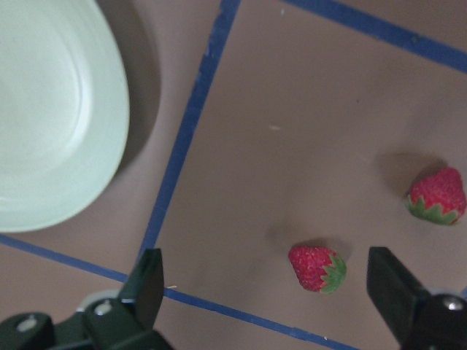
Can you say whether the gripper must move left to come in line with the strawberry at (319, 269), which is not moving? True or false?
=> False.
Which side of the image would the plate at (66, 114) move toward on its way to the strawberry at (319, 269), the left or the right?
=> right
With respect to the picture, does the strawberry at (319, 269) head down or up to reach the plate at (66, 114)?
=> up
